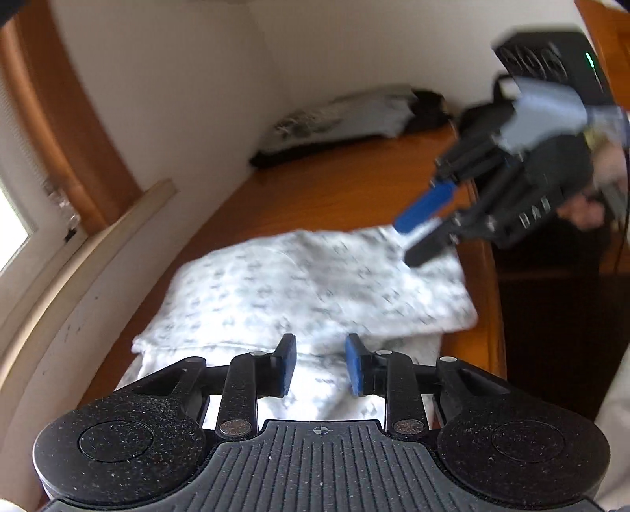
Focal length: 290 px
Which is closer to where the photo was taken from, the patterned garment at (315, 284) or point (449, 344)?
point (449, 344)
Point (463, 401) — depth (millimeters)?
64 millimeters
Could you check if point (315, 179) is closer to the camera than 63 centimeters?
yes
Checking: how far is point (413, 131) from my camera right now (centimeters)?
47.7 centimeters
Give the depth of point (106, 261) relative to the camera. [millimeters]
297 millimeters
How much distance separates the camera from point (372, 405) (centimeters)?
16.0 centimeters
